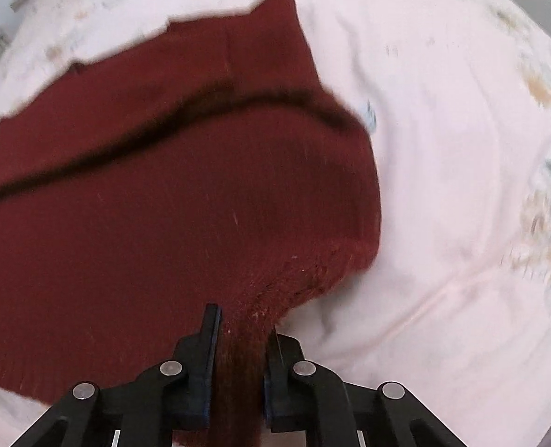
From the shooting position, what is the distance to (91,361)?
0.525 feet

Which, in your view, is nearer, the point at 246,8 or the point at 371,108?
the point at 371,108

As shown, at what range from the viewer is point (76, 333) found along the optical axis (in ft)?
0.56

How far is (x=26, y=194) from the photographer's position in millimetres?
231

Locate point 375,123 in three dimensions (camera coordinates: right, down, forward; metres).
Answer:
(0.083, -0.082, 0.215)

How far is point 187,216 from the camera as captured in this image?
195 mm

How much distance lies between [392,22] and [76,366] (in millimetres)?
471

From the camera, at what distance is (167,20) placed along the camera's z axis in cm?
33.7

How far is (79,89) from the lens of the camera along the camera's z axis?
28.0cm

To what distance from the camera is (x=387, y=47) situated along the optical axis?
24.7 cm

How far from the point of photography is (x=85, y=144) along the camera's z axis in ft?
0.75

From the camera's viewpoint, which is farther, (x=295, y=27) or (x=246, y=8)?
(x=246, y=8)

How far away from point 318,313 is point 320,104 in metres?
0.15

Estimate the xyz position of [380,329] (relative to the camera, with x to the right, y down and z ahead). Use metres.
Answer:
(0.068, 0.065, 0.165)

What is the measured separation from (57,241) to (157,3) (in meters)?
0.46

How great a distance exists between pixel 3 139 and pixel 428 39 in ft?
1.95

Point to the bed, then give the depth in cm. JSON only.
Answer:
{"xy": [455, 198], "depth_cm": 18.3}

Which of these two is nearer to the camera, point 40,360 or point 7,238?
point 40,360
